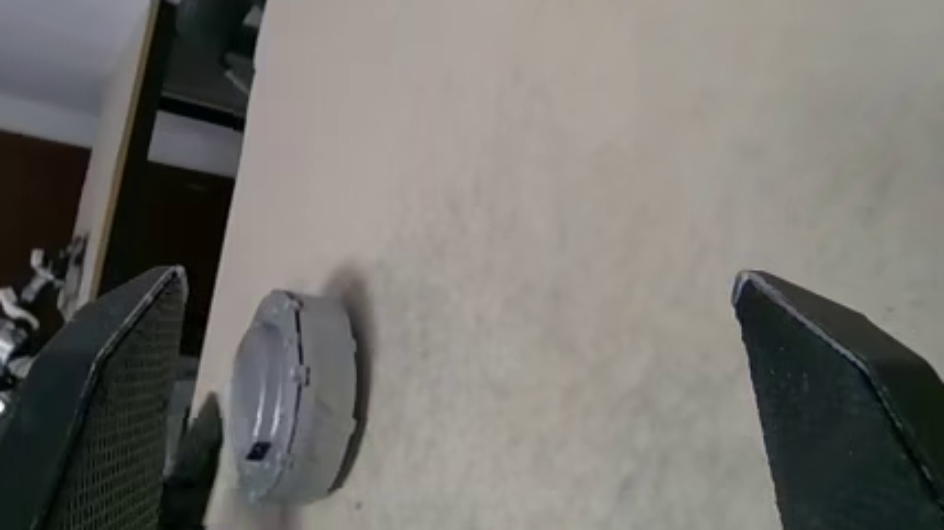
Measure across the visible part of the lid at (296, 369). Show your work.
Physical size ~ 8.6 cm
Edges: (287, 504), (302, 294)
Apparent size = sqrt((302 - 287)**2 + (504 - 294)**2) = 211 px
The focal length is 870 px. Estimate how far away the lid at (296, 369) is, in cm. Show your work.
Depth = focal length * physical size / apparent size = 870 * 8.6 / 211 = 35.5 cm
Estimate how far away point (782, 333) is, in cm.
9.2
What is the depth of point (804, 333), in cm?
8.7
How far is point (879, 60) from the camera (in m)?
0.155
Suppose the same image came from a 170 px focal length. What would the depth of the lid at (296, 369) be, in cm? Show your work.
Depth = focal length * physical size / apparent size = 170 * 8.6 / 211 = 6.9 cm
